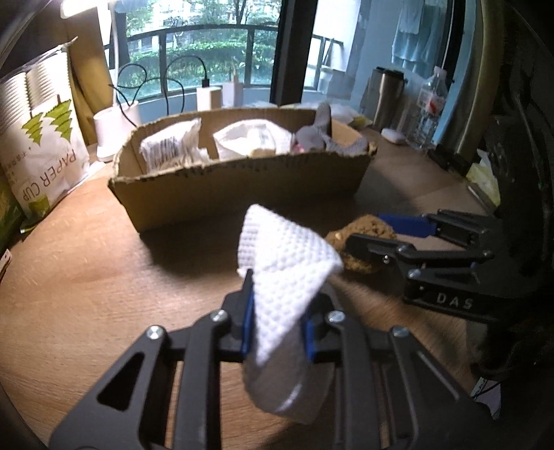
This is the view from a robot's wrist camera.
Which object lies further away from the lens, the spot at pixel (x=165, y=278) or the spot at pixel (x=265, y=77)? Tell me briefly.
The spot at pixel (x=265, y=77) is the farther one.
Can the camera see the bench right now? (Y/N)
N
